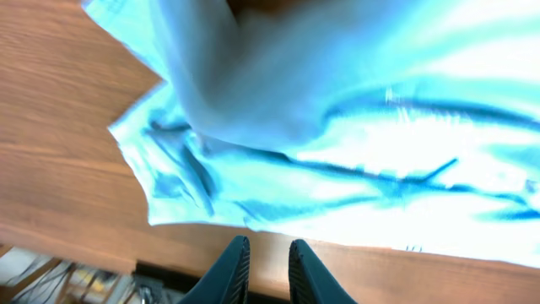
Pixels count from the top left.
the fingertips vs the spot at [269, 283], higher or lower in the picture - higher
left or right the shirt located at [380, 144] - right
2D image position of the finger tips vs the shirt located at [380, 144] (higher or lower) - lower
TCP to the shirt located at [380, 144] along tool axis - 4 inches
